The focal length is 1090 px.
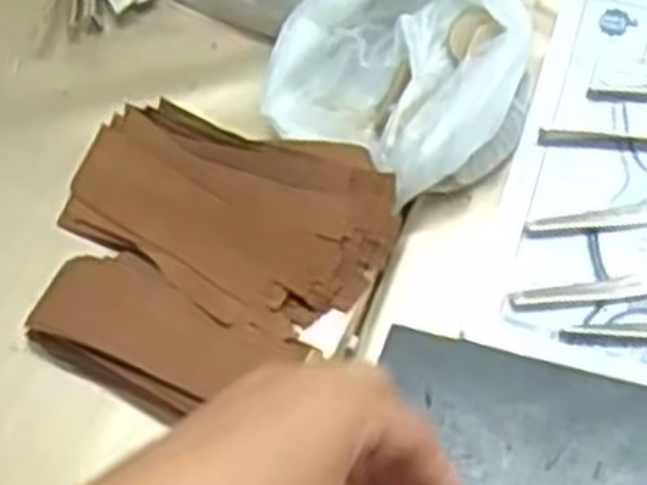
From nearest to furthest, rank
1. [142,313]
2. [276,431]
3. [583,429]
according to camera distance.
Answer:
[276,431] → [583,429] → [142,313]

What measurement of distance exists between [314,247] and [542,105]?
132mm

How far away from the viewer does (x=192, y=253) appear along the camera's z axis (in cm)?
47.1

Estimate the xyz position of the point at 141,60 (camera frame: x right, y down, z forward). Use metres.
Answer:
(-0.088, -0.087, 0.546)

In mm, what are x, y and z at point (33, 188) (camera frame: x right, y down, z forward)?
(-130, -24, 508)

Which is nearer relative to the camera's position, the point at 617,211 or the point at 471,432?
the point at 471,432

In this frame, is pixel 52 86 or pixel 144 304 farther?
pixel 52 86

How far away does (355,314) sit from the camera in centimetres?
46.8

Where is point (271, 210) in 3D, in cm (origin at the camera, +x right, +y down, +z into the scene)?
(-2.1, -1.3, 46.3)

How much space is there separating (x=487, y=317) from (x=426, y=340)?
0.04 metres

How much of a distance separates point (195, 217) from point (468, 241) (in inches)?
4.66

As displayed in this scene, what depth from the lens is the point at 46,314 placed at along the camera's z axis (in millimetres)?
459

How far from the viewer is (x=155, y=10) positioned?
55.8 centimetres

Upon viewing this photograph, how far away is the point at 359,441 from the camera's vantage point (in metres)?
0.33

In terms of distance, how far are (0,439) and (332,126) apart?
19.4cm

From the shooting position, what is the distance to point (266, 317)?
1.485 ft

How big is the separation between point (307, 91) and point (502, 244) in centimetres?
11.2

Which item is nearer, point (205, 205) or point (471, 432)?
point (471, 432)

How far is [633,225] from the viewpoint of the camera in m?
0.47

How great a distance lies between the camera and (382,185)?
1.524ft

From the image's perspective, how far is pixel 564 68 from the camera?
51.4 centimetres

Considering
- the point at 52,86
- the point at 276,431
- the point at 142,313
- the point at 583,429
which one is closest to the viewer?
the point at 276,431

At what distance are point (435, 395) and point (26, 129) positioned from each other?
0.792 feet
